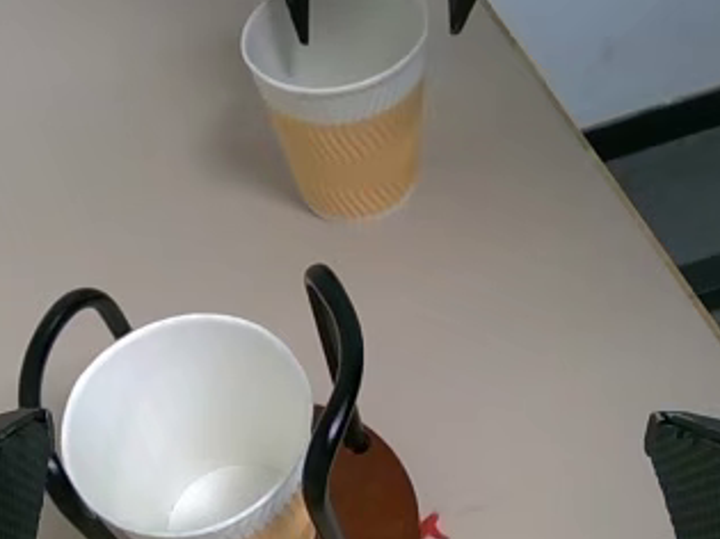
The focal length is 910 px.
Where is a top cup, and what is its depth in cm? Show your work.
Location: (341, 92)
Opposite edges: (261, 94), (421, 94)
Span in the image = 421 - 261 = 160 px
Actual span ≈ 6.1 cm
Depth = focal length · actual span / span in the image = 910 · 6.1 / 160 = 34.7 cm
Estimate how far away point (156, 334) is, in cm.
26.2
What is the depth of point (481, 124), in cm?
40.9
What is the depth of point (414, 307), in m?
0.37
